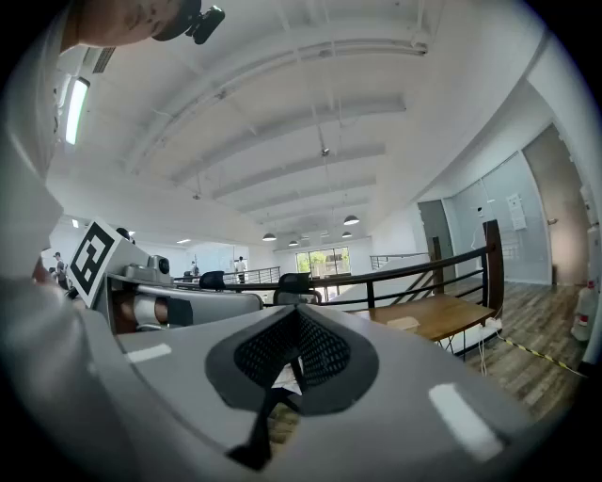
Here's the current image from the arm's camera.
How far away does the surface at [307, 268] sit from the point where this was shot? 7.33 m, roughly.
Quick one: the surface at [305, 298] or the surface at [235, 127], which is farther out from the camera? It's the surface at [235, 127].
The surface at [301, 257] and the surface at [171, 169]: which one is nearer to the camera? The surface at [171, 169], by the look of it.
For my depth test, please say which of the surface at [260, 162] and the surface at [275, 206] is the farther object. That's the surface at [275, 206].
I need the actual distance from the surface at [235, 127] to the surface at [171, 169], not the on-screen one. approx 2.21 m
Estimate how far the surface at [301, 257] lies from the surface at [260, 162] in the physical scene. Looks like 5.15 m.
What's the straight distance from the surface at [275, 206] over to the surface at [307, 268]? Straight line: 3.58 m.
